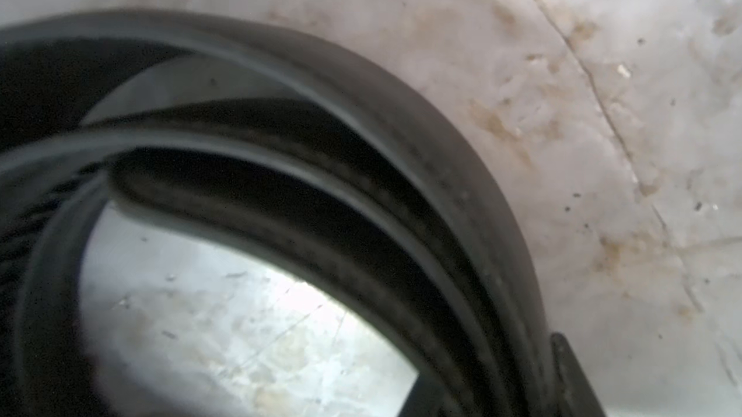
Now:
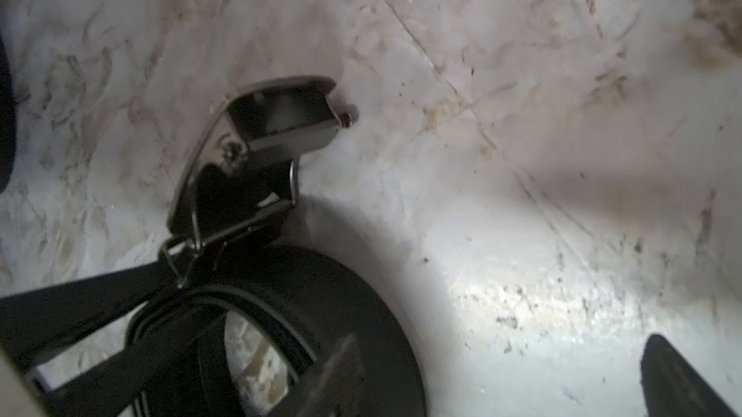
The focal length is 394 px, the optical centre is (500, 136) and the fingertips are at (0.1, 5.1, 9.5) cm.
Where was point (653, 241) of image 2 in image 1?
out of view
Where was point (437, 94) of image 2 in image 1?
[633, 223]
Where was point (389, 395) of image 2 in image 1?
out of view
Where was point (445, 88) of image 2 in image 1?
[649, 217]
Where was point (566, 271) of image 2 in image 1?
out of view
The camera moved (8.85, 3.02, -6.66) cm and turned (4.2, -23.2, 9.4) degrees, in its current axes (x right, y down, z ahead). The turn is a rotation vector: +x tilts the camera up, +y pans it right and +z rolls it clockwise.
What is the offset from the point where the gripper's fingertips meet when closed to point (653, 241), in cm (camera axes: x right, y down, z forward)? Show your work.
In image 1: out of view, so can't triangulate
Depth by eye ≈ 11.4 cm
Right of the camera ≈ 4.4 cm
Down from the camera ≈ 2.8 cm
From the fingertips = (right, down, depth) - fingertips = (4.4, 2.8, 11.4) - (0.1, 5.1, 9.5) = (4.3, -2.3, 1.9) cm
Between the fingers? no
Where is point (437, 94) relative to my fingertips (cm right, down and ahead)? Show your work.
In image 1: (633, 223)
Lens distortion: small
Without the rotation = (633, 223) rotated by (-4.2, 23.2, -9.4) degrees = (879, 238)
Disparity in x = 879 - 437 = 442 px
Pixels from centre = 879 - 500 = 379 px
Depth = (focal length · move right - pixels from centre · move ahead) / disparity = (394 · 8.85 - 379 · (-6.66)) / 442 = (3486.9 - (-2524.14)) / 442 = 6011.04 / 442 = 13.6 cm
Right of the camera ≈ -2.2 cm
Down from the camera ≈ -1.3 cm
From the fingertips = (right, down, depth) - fingertips = (-2.2, -1.3, 13.6) - (0.1, 5.1, 9.5) = (-2.3, -6.4, 4.1) cm
Between the fingers? no
